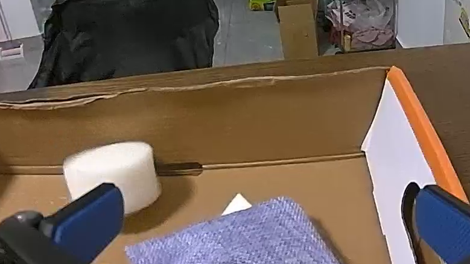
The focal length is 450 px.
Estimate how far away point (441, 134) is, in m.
0.324
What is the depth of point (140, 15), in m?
1.114
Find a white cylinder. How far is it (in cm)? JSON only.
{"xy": [127, 165], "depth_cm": 25.8}
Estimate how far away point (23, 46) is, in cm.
258.6
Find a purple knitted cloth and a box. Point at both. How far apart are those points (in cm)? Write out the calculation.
Purple knitted cloth: pixel (261, 258), depth: about 19.8 cm
Box: pixel (294, 10), depth: about 197.4 cm
Gap across the image: about 41.5 cm
Depth gap = 197.4 - 19.8 = 177.6 cm
Total distance = sqrt(gap across the image^2 + depth gap^2) = sqrt(41.5^2 + 177.6^2) = 182.4 cm
